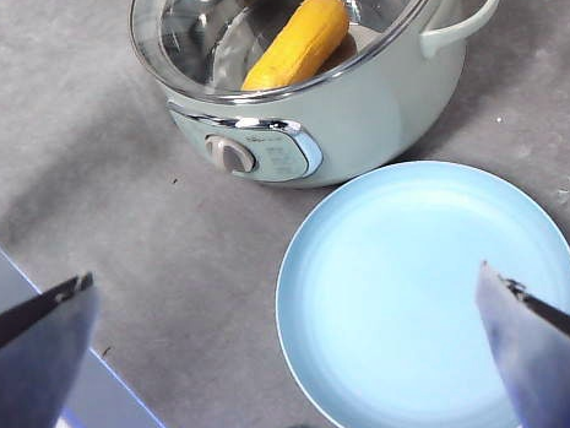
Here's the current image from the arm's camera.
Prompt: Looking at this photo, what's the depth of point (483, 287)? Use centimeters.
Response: 13.3 cm or so.

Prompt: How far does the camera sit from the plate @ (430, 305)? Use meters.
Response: It's about 0.384 m away.

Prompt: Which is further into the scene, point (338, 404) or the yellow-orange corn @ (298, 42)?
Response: the yellow-orange corn @ (298, 42)

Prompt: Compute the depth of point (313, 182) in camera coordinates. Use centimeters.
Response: 42.2 cm from the camera.

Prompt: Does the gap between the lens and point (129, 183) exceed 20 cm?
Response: yes

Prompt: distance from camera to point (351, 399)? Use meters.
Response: Point (351, 399) sits about 0.373 m away.

